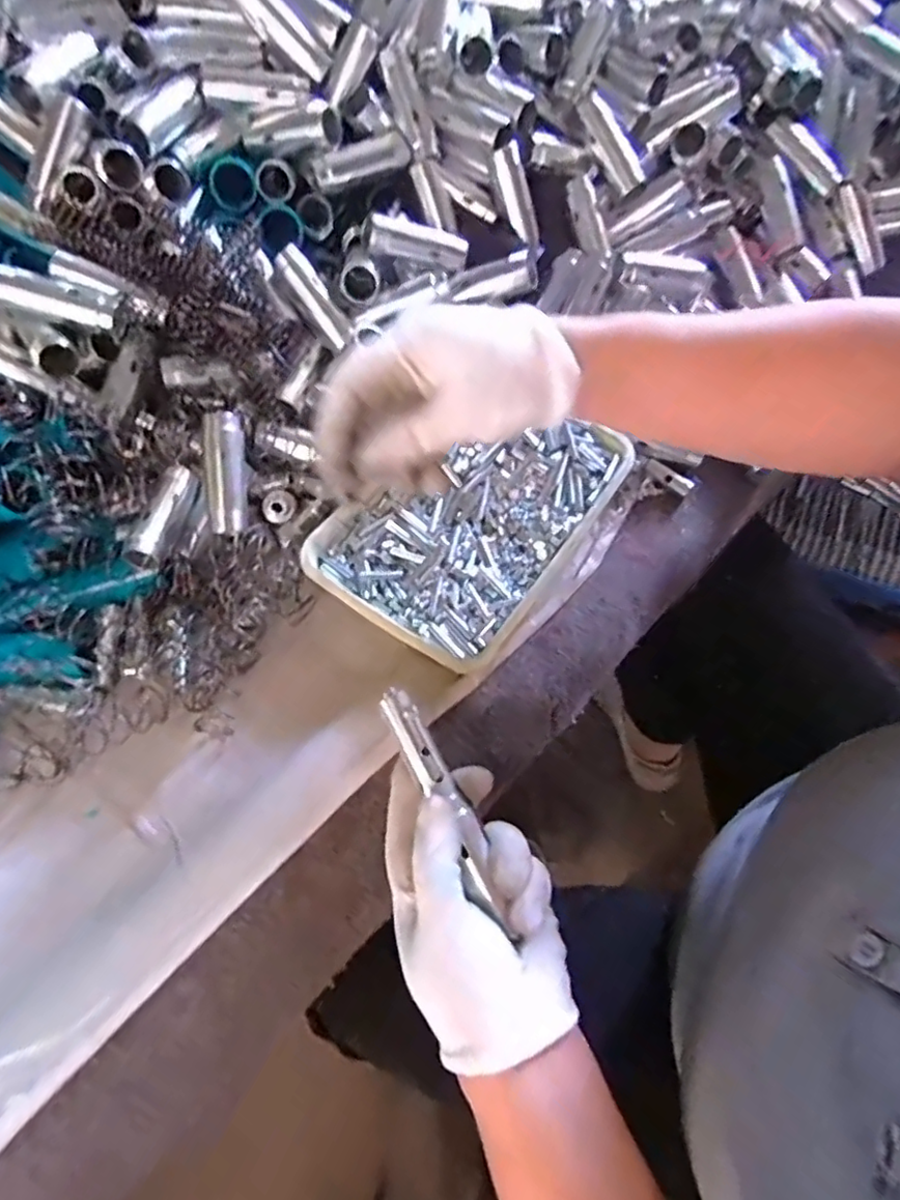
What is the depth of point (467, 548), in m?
0.385
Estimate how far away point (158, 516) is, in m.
0.356
